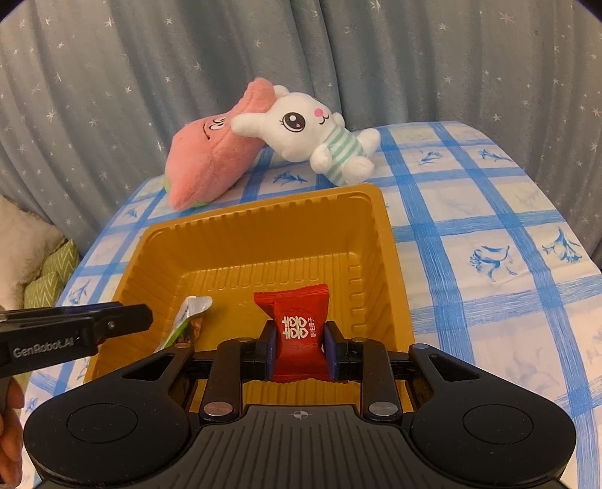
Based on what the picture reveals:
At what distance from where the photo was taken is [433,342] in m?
0.208

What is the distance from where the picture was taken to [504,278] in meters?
0.223

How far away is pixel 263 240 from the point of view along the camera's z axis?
29.1 centimetres

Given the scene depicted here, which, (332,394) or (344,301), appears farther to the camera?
(344,301)

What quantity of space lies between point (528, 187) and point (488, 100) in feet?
1.097

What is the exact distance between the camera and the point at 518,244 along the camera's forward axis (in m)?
0.242

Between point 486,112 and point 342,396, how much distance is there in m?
0.674

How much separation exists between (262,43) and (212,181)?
0.946ft

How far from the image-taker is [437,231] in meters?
0.286

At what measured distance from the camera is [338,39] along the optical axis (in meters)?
0.421

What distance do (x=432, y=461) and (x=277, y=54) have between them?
56.4cm

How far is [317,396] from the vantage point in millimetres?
201

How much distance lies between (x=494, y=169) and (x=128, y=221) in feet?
2.173

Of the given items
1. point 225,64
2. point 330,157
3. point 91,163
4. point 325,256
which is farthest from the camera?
point 91,163

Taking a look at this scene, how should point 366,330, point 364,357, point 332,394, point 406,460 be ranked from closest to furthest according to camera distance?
1. point 406,460
2. point 364,357
3. point 332,394
4. point 366,330

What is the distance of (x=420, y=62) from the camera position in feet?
1.470

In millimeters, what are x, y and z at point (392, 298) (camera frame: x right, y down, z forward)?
(59, 24, 173)

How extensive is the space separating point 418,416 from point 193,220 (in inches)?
11.27

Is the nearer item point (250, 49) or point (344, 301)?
point (344, 301)

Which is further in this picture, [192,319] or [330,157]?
[330,157]

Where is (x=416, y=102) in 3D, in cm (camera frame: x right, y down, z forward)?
(25.0, -34.2, 50.2)

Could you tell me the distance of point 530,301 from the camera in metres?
0.198

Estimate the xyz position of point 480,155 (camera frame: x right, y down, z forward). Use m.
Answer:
(0.294, -0.171, 0.369)
